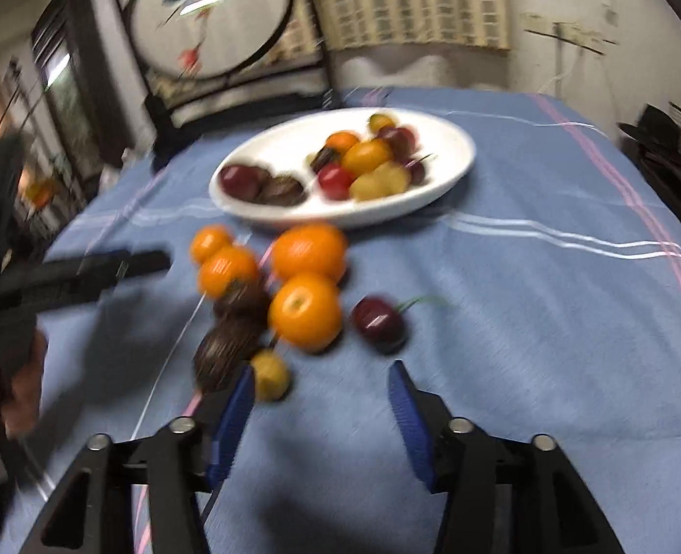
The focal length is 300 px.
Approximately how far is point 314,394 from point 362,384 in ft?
0.08

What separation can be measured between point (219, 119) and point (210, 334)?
464 millimetres

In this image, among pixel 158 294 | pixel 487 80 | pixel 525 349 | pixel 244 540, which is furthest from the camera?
pixel 487 80

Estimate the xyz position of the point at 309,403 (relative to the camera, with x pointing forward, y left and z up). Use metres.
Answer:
(0.136, 0.015, -0.061)

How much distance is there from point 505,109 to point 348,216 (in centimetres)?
43.5

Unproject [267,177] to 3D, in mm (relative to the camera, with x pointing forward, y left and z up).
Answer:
(249, 64, 88)

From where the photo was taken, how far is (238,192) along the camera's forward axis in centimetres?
23.2

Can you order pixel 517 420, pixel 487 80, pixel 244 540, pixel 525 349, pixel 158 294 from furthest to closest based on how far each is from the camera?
1. pixel 487 80
2. pixel 158 294
3. pixel 525 349
4. pixel 517 420
5. pixel 244 540

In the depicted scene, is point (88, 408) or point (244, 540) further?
point (88, 408)

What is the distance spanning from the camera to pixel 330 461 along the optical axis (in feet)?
0.38

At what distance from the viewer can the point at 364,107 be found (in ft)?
1.52

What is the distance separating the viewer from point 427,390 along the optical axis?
0.13m

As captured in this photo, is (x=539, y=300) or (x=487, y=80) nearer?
(x=539, y=300)

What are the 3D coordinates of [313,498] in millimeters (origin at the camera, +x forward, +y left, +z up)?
(103, 10, -94)

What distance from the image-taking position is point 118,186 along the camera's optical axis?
0.45 m

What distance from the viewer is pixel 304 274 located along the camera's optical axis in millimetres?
162

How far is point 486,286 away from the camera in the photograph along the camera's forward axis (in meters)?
0.17

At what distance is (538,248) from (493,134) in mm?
233

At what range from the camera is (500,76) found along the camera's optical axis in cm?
77.6

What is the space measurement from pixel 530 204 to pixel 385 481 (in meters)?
0.24

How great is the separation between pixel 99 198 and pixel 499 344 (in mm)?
653

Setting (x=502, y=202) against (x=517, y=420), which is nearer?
(x=517, y=420)

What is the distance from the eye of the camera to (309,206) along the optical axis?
0.25 m
